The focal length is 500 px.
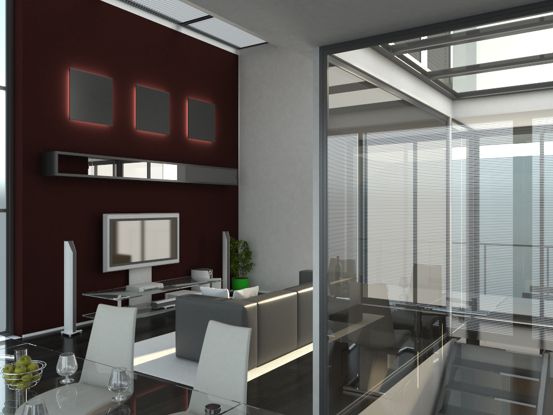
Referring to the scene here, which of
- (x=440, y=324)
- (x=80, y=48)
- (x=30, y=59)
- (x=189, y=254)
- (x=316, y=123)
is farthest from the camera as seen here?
(x=189, y=254)

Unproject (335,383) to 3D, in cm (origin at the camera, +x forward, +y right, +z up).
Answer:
(339, 40, -118)

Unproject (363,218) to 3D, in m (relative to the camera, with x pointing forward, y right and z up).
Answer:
(3.27, 0.57, -0.07)

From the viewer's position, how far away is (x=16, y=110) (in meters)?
6.18

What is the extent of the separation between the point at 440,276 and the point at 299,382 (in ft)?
6.95

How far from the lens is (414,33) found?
10.1 feet

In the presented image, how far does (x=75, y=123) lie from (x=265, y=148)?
11.7ft

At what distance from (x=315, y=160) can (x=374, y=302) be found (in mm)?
1031

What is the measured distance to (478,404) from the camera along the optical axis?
2885 millimetres

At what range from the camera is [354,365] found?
332 cm

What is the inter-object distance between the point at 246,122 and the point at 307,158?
153cm

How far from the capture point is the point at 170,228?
7.89m

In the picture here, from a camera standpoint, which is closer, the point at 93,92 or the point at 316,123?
the point at 316,123

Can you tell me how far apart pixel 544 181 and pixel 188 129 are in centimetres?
653

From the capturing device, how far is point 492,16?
2832 millimetres

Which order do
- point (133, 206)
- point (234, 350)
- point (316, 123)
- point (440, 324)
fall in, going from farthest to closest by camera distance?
point (133, 206) → point (316, 123) → point (440, 324) → point (234, 350)

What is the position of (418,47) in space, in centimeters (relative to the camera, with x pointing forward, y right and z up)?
(307, 86, 98)

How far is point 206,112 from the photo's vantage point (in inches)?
346

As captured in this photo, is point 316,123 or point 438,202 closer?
point 438,202

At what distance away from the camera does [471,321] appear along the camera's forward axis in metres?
2.90

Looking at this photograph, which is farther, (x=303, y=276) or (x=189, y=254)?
(x=189, y=254)

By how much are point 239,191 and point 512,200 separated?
7134 millimetres

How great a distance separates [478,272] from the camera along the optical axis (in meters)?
2.88
